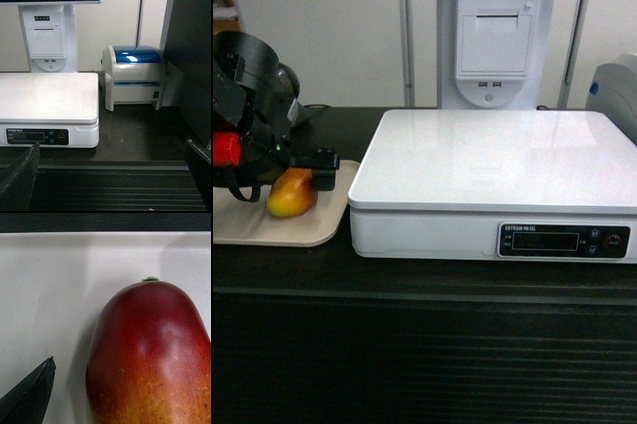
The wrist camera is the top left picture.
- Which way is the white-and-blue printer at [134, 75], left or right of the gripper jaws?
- The white-and-blue printer at [134, 75]? right.
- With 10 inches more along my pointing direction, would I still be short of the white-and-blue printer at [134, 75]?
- Yes.
